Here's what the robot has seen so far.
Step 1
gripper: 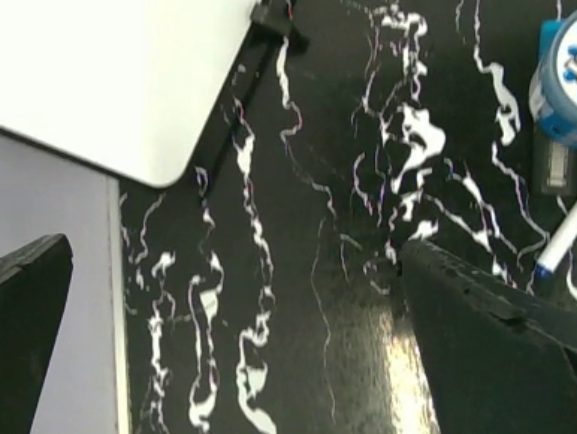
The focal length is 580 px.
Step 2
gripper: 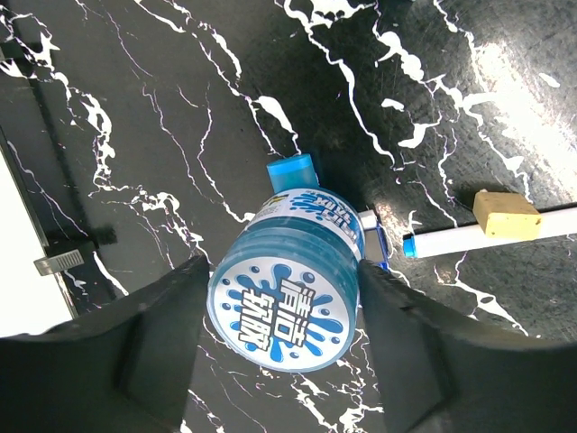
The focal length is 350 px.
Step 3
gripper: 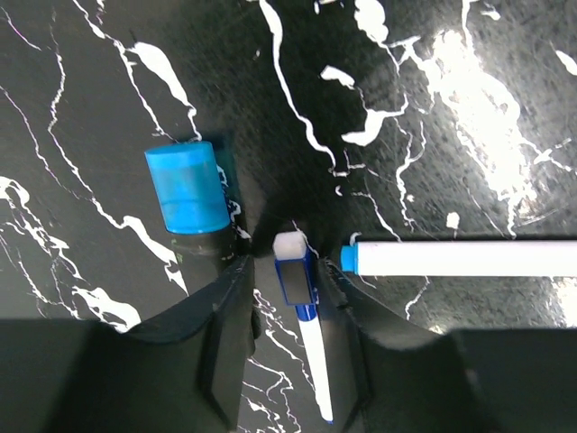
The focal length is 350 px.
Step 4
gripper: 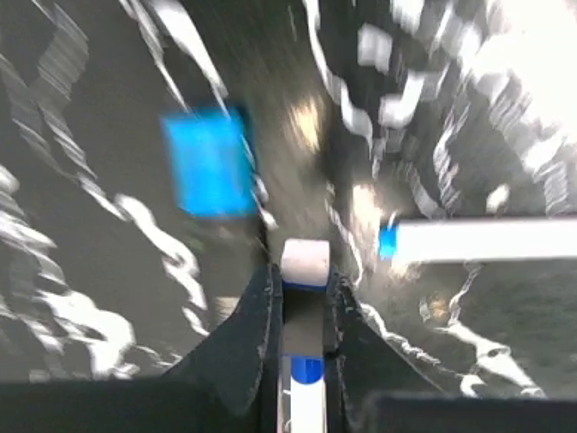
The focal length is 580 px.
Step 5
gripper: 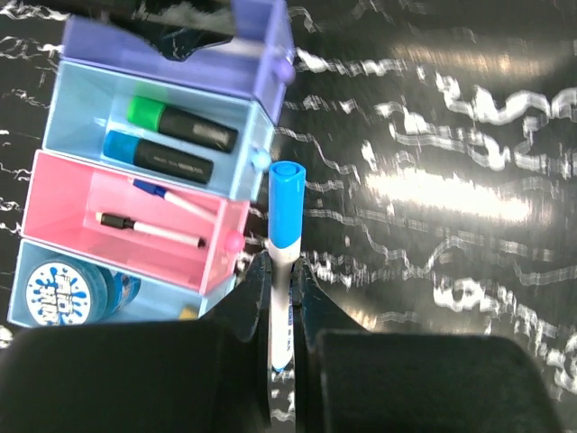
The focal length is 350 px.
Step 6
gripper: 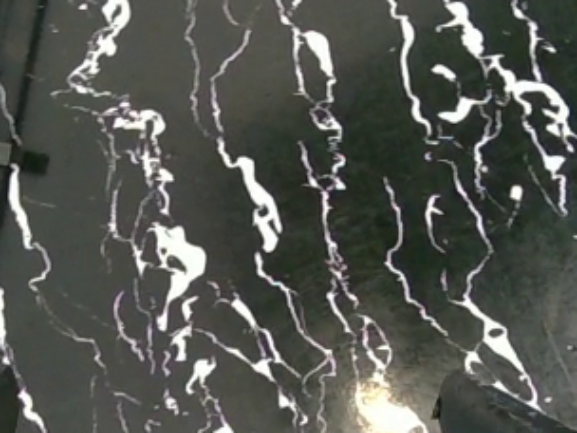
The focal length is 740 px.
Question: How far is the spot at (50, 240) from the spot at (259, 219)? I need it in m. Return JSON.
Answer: {"result_m": 0.130}

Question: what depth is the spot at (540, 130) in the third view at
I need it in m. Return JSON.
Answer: {"result_m": 0.115}

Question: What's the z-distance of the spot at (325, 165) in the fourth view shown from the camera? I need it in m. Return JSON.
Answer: {"result_m": 0.216}

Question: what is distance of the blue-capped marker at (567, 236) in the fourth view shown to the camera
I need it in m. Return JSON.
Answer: {"result_m": 0.206}

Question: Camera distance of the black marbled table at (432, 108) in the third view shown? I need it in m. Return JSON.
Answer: {"result_m": 0.118}

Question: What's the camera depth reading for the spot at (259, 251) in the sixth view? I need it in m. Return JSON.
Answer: {"result_m": 0.389}

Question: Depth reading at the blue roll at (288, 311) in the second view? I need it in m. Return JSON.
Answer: {"result_m": 0.138}

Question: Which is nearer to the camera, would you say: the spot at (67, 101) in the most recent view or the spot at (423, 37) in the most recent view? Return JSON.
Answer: {"result": "spot at (423, 37) in the most recent view"}

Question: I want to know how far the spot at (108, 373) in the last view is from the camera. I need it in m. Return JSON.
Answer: {"result_m": 0.406}

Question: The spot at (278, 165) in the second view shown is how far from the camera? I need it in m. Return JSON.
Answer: {"result_m": 0.196}

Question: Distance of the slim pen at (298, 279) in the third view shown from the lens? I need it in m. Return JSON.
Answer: {"result_m": 0.143}

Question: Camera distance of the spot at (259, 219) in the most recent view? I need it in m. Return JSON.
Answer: {"result_m": 0.391}

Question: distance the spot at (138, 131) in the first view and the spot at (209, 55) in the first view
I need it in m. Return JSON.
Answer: {"result_m": 0.075}

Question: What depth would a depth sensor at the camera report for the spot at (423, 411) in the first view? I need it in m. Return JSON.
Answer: {"result_m": 0.372}

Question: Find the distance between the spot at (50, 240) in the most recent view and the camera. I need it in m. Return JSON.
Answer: {"result_m": 0.427}

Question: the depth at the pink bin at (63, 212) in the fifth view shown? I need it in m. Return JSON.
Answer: {"result_m": 0.326}

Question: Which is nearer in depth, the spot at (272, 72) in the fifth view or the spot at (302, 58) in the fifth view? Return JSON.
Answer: {"result": "spot at (272, 72) in the fifth view"}

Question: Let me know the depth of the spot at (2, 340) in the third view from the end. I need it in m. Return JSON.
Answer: {"result_m": 0.273}

